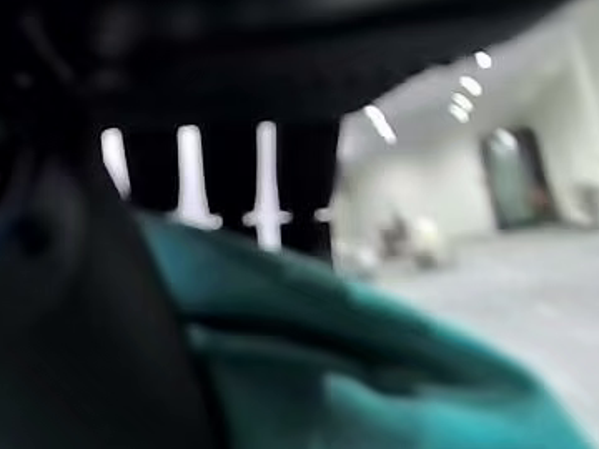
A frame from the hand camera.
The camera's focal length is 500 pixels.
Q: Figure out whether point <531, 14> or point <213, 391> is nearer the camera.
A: point <531, 14>
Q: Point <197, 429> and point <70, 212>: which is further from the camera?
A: point <197, 429>
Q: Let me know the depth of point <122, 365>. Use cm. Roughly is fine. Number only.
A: 8
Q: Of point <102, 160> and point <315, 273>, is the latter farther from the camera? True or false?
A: True
